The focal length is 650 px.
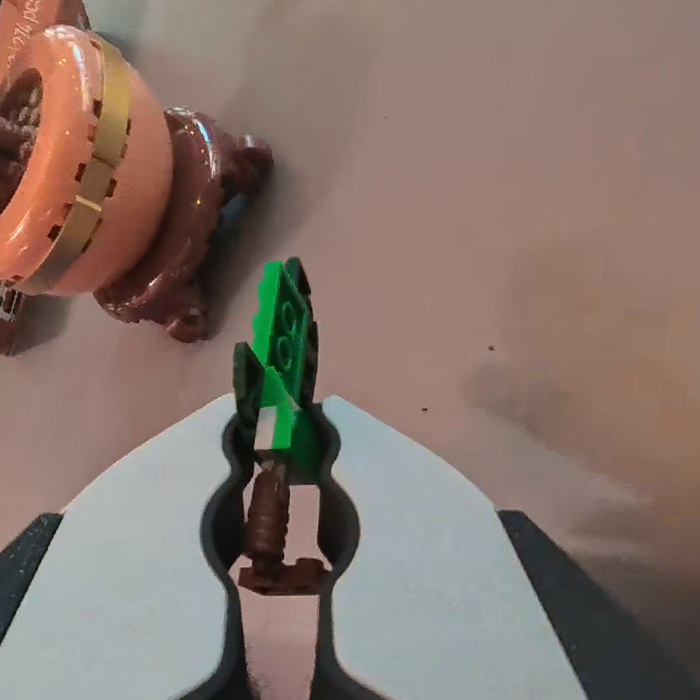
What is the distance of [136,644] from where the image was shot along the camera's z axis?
0.068 metres

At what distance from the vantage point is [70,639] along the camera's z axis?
0.223ft

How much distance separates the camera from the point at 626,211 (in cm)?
14.9

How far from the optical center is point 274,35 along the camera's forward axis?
0.847ft
